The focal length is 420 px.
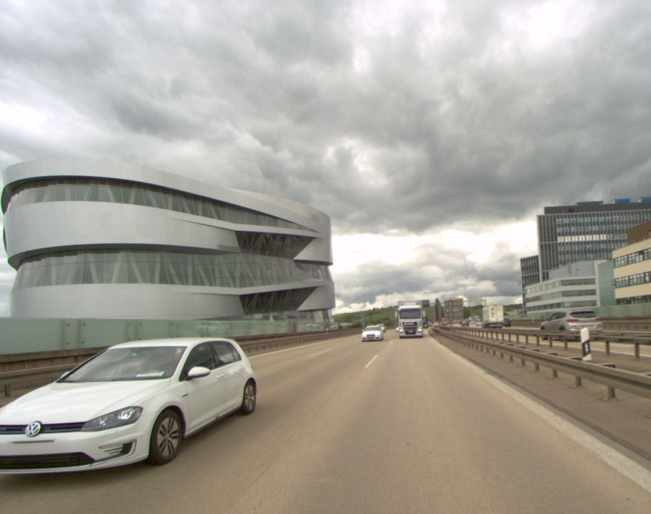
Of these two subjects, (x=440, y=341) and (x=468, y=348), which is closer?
(x=468, y=348)

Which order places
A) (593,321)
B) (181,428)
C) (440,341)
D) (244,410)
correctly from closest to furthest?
(181,428), (244,410), (593,321), (440,341)

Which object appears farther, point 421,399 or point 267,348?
point 267,348

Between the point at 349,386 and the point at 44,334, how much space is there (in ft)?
30.8

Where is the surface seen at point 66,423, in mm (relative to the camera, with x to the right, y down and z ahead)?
(-2631, 1765, 4672)

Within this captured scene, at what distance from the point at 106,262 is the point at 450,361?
78.9 metres

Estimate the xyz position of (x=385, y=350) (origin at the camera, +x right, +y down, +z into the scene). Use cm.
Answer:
(368, 557, 2384)

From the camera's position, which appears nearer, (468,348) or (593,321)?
(593,321)

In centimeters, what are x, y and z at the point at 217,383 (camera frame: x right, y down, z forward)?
(-156, 193, 641)

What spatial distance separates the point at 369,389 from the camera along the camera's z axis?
401 inches

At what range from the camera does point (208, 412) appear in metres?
5.97

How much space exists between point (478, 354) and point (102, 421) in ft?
45.6

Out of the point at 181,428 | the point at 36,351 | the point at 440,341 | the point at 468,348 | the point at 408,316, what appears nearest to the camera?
the point at 181,428

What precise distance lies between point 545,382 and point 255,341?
24.3 metres

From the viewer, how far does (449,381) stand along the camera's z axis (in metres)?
9.77

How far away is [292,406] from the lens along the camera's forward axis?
8.61 meters

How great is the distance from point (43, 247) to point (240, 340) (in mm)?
67588

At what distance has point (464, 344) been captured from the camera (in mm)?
21640

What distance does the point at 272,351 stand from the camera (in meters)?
27.8

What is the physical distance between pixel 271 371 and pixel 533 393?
1070cm

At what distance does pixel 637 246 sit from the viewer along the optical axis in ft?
233

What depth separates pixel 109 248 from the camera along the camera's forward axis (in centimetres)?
8263

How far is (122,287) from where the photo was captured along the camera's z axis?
80194mm
